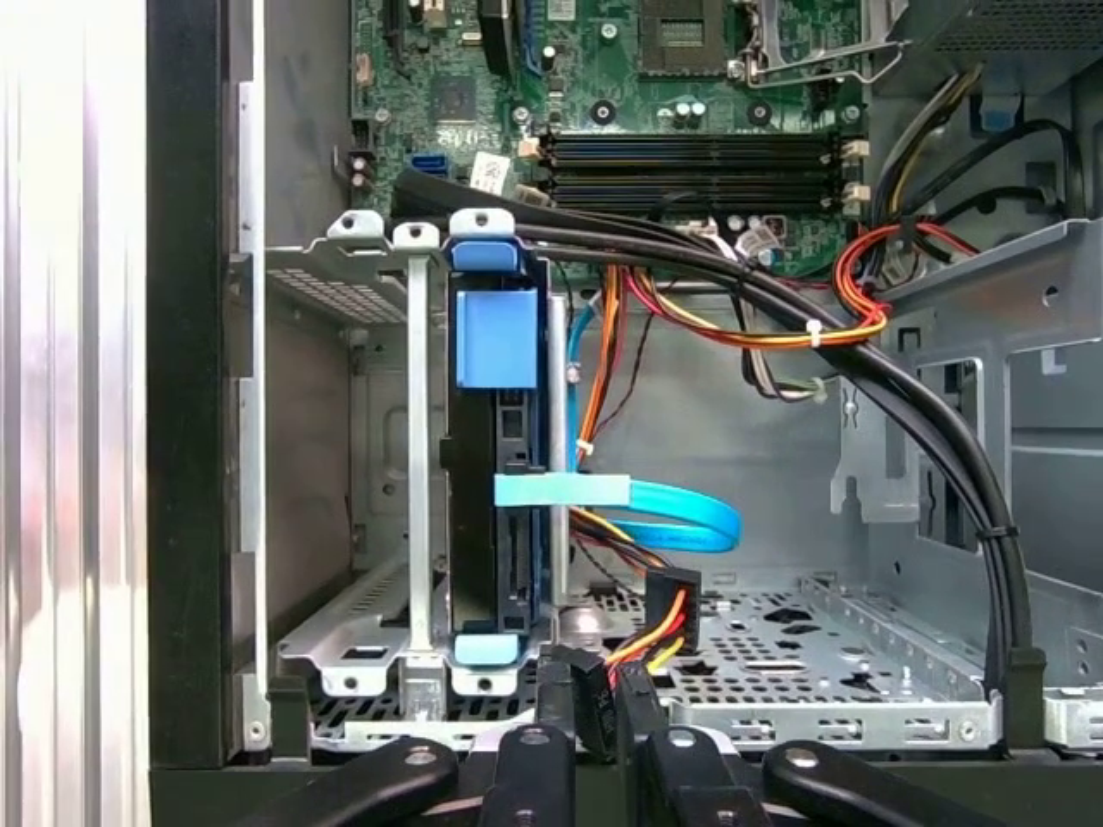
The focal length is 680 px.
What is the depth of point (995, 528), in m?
0.203
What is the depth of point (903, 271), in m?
0.319
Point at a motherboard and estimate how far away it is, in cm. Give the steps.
Pixel: (576, 104)
Edge pixels: (353, 73), (844, 149)
Size in pixels = √((844 − 353)² + (149 − 73)²) = 497 px
Actual size ≈ 23.2 cm
Depth = focal length × actual size ÷ size in pixels = 680 × 23.2 ÷ 497 = 31.7 cm
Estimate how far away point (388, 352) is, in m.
0.337
